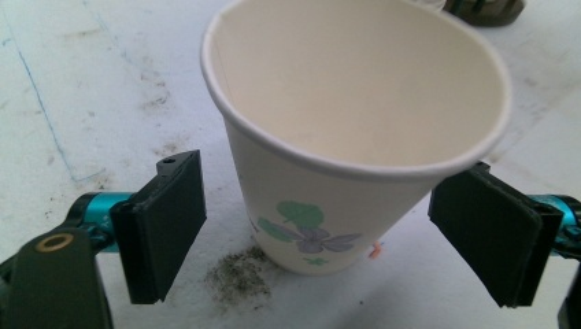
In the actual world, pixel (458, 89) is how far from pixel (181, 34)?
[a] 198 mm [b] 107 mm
a

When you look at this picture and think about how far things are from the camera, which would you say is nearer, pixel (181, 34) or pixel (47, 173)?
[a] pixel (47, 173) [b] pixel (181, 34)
a

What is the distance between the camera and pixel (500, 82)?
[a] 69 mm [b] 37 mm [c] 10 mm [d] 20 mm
a

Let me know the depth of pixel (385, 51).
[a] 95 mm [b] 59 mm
a

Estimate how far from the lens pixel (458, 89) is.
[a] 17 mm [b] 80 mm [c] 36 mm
b

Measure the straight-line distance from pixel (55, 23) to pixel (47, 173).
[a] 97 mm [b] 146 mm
b

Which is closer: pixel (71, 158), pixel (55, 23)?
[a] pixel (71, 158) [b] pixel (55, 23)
a

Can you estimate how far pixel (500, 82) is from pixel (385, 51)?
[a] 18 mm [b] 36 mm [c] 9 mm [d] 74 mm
b

